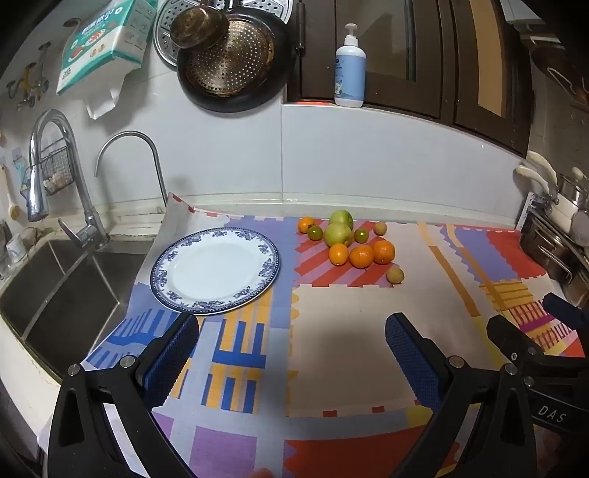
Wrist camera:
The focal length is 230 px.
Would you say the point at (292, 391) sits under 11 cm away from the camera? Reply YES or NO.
NO
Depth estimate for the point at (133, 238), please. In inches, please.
18.3 in
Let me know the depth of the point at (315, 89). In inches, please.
15.4 in
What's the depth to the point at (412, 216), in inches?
18.2 in
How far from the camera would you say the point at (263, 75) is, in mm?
296 mm
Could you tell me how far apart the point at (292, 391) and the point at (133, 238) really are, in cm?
50.7 cm
